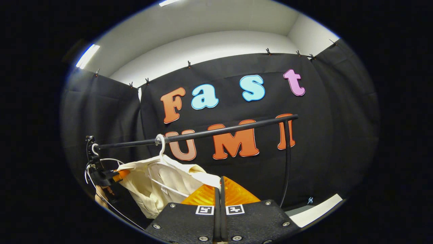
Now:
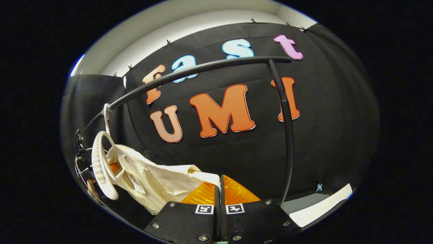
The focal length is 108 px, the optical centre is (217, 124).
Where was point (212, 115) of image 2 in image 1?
[225, 142]
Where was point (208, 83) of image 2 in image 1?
[225, 115]
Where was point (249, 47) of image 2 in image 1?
[261, 84]
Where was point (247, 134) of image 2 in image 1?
[251, 158]
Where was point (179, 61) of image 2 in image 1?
[199, 89]
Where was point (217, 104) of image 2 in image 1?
[230, 134]
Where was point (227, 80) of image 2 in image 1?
[241, 115]
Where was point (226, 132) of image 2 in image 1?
[235, 156]
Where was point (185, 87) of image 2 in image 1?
[203, 115]
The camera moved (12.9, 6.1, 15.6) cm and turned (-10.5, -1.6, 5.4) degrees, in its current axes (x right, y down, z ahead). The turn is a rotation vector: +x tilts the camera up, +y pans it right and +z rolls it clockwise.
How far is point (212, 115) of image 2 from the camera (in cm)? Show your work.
Match in image 1: (225, 142)
Lens distortion: small
With the camera's turn undone = (225, 142) rotated by (10.5, 1.6, -5.4) degrees = (229, 121)
Disparity in x = 229 - 212 = 17 px
Pixels from centre = 229 - 217 = 12 px
Depth = (focal length · move right - pixels from centre · move ahead) / disparity = (108 · 12.9 - 12 · 15.6) / 17 = (1393.2 - 187.2) / 17 = 1206 / 17 = 70.9 cm
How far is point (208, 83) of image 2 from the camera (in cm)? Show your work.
Match in image 1: (225, 115)
Lens distortion: too large to triangulate
Depth ≈ 66.1 cm
